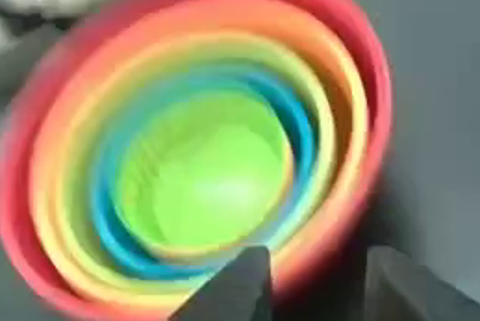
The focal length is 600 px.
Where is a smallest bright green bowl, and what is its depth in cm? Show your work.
Location: (204, 169)
Endpoints: (119, 216), (283, 134)
Size in the image = sqrt((283 - 119)^2 + (216 - 134)^2) = 183 px
True size ≈ 12.6 cm
Depth = focal length * true size / size in the image = 600 * 12.6 / 183 = 41.3 cm
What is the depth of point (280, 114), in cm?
41.8
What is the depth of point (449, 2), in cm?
54.0
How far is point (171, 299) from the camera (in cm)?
34.7
